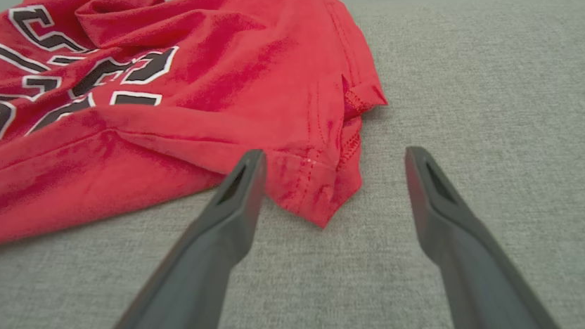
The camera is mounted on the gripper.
The photo places the hem at [322, 187] at a depth of 13.7 centimeters.
In the real scene, point [384, 316] and the hem at [322, 187] are separated by 5.0 centimeters, point to point.
The distance from the camera to point [22, 55] is 22.0 centimeters.
When point [198, 17] and point [384, 316] are compared by distance to the camera, the closer is point [384, 316].
The z-distance from the camera to point [415, 178] is 9.4 centimeters.
The depth of point [151, 247] is 15.4 centimeters.
